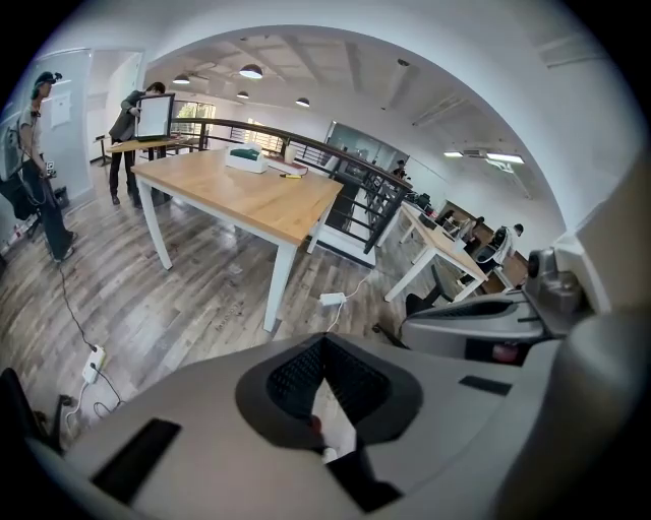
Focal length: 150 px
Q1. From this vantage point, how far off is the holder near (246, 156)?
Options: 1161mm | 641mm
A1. 641mm

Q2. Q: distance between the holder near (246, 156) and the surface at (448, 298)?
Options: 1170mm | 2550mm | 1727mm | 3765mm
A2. 1170mm

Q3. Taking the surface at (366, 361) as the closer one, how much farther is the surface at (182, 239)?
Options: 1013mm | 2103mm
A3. 1013mm

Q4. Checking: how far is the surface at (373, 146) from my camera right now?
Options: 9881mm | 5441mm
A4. 5441mm

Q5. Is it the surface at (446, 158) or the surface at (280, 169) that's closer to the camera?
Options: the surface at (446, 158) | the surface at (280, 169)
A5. the surface at (280, 169)

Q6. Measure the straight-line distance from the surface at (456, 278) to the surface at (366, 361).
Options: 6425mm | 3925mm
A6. 3925mm

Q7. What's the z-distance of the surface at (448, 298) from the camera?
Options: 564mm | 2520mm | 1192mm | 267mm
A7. 564mm

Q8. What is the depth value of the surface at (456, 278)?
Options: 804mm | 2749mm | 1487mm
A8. 2749mm

